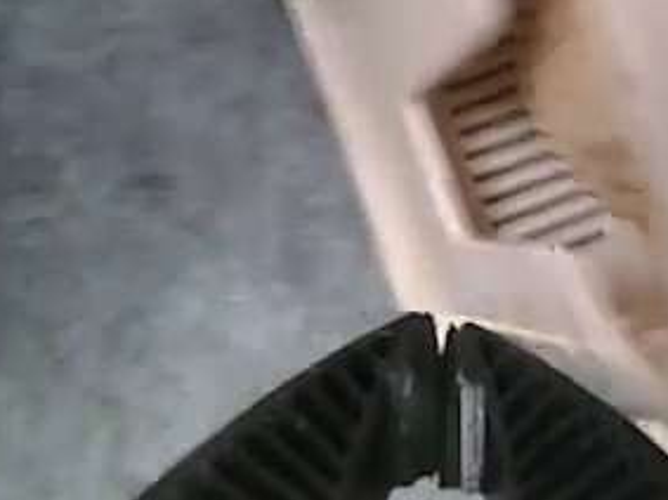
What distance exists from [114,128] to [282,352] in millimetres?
53

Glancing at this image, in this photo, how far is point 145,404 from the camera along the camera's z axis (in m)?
0.211

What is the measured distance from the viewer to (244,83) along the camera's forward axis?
214 millimetres

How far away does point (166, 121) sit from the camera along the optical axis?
0.212 metres

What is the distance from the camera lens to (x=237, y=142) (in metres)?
0.214

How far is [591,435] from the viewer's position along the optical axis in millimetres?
109

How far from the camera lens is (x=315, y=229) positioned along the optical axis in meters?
0.215

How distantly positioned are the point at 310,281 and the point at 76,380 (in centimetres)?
4.6

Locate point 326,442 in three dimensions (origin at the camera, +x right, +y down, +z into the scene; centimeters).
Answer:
(-0.1, 1.9, 11.2)

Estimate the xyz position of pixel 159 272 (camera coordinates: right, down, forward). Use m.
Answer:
(-0.033, 0.004, 0.211)

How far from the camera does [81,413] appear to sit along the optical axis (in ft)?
0.686

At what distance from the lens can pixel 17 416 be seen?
208 mm

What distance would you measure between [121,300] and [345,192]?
47mm

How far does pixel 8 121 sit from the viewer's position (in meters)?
0.209

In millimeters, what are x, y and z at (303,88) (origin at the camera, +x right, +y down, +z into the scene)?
(-6, -32, 215)

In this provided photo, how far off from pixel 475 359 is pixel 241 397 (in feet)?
0.313
